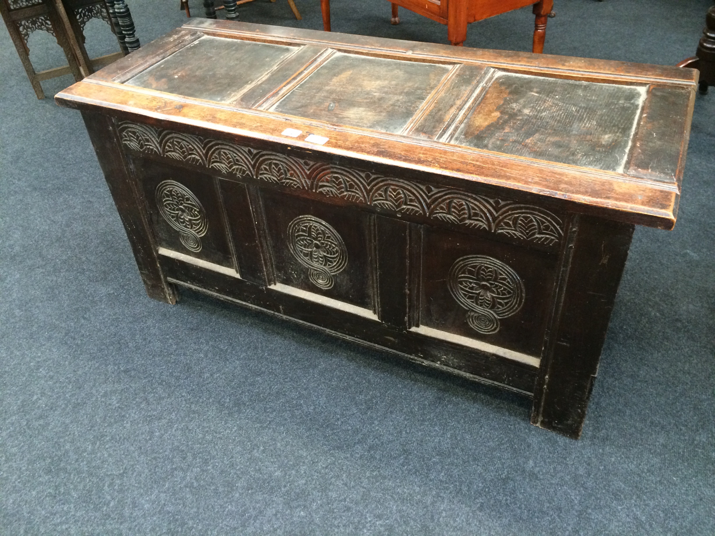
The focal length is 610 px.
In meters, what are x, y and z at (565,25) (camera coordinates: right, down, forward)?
(1.24, -1.44, 3.64)

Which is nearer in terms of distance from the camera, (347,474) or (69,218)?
(347,474)

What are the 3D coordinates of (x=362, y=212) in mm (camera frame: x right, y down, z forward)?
(11, -134, 1469)

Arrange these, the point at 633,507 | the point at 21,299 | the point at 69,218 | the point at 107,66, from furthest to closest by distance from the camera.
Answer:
the point at 69,218 → the point at 21,299 → the point at 107,66 → the point at 633,507

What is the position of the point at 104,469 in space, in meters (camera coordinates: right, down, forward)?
(-0.65, 0.52, 1.59)

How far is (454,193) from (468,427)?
67 centimetres

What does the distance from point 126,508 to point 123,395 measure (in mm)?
366

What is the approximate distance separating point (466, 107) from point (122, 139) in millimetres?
938

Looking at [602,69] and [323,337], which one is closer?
[602,69]

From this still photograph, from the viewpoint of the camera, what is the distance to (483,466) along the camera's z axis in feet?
5.03

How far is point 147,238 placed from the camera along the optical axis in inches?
75.4

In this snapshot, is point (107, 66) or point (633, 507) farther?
point (107, 66)

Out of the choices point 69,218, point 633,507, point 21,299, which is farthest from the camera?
point 69,218

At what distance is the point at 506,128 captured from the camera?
140cm

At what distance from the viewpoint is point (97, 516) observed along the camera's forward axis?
58.6 inches

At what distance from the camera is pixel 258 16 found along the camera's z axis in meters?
3.97

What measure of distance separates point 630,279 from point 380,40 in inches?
44.3

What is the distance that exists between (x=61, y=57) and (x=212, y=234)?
8.79 feet

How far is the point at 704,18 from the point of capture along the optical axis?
365 centimetres

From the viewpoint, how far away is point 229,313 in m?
2.02

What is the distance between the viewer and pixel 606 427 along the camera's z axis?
1.59 meters

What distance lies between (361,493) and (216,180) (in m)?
0.89

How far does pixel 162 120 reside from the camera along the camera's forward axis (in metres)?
1.52
